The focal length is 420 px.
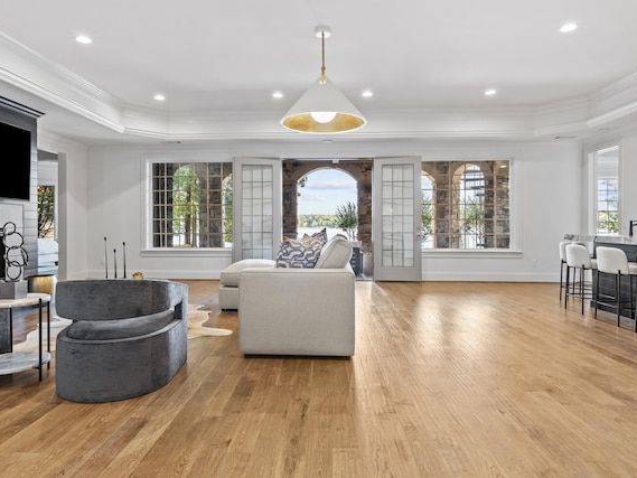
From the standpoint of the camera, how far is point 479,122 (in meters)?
6.95

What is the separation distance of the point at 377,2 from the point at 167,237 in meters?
6.08

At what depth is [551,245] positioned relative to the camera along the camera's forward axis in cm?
754

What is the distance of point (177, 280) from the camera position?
25.4ft

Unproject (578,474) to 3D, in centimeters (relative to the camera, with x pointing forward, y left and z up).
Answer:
(168, -102, -93)

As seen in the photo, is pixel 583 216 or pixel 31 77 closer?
pixel 31 77

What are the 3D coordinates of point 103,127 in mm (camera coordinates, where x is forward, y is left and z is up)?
(6202, 3205, 1669)

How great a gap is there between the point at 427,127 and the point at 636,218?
10.7 feet

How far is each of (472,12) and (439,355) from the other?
2987mm

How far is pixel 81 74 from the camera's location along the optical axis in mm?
5234

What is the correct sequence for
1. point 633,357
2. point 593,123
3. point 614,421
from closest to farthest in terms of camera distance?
1. point 614,421
2. point 633,357
3. point 593,123

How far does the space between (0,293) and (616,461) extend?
3297mm

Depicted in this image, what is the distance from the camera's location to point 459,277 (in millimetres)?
7666

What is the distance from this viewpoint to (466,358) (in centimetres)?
316

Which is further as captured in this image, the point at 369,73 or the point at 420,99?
the point at 420,99

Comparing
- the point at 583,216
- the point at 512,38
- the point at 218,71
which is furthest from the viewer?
the point at 583,216

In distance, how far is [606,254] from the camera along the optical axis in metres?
4.42

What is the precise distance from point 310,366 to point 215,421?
0.98 metres

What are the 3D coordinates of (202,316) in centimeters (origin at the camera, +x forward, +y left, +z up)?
(461, 128, -85)

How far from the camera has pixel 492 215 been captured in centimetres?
825

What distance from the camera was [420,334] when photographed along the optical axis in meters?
3.90

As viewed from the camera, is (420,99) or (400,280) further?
(400,280)

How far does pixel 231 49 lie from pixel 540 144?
18.7ft
